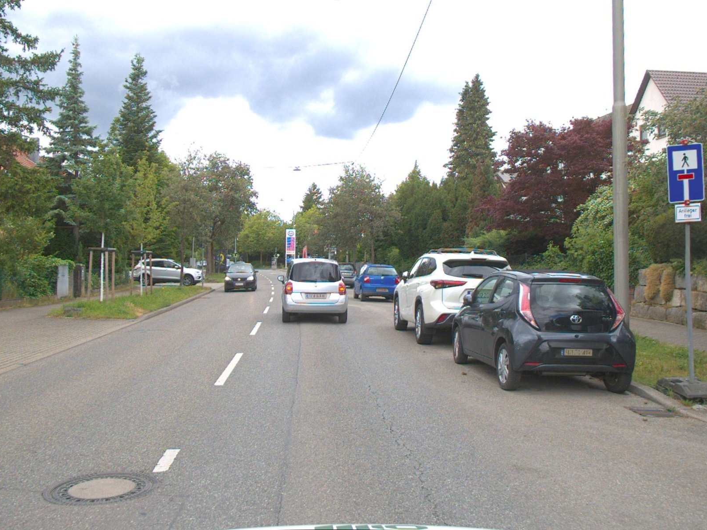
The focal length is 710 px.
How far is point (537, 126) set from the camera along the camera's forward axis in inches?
1107

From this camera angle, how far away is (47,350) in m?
12.9

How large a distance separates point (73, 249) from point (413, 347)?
23.9m

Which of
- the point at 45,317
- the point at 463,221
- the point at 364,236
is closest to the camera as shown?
the point at 45,317

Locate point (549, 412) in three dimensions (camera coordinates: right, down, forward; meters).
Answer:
(2.11, 1.51, 7.74)

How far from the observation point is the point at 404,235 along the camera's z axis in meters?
49.9

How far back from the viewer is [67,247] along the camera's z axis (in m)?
32.3

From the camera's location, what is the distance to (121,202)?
20.7 m

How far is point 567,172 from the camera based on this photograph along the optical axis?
2785cm

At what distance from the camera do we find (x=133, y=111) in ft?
191

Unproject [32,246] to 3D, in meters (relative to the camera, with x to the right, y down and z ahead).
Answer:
(-12.03, -0.67, 26.42)

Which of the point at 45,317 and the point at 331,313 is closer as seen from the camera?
the point at 331,313

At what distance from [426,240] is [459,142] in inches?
836

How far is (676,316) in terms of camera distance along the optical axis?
17094 millimetres

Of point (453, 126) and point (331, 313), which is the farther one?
point (453, 126)

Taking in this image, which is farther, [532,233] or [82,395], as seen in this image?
[532,233]

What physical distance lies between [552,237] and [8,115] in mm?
19644

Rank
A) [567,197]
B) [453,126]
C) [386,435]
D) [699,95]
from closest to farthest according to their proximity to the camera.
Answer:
[386,435]
[699,95]
[567,197]
[453,126]

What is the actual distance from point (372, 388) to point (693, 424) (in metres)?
3.58

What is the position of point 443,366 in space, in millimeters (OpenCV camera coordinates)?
(1388, 1488, 11019)

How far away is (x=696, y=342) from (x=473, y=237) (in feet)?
82.3

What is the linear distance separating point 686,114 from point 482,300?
3.92 metres

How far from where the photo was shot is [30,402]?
8.23m
